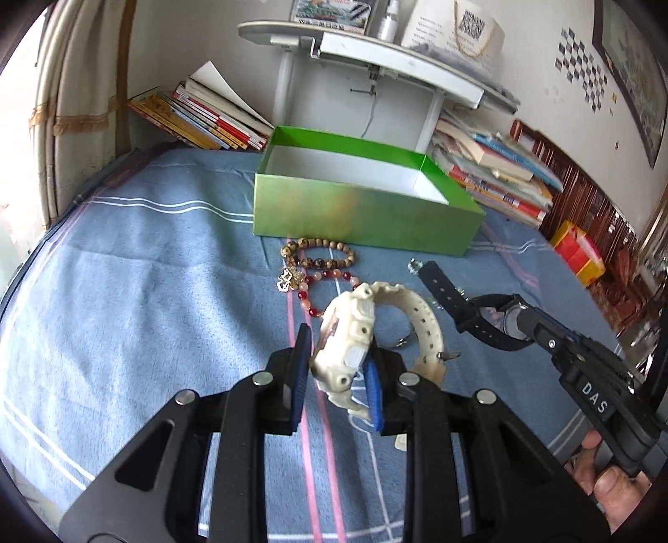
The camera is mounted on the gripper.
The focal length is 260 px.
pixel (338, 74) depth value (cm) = 47.5
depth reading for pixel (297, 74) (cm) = 46.2
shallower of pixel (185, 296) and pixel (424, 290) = pixel (185, 296)
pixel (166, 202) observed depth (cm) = 28.1
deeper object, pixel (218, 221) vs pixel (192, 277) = pixel (218, 221)
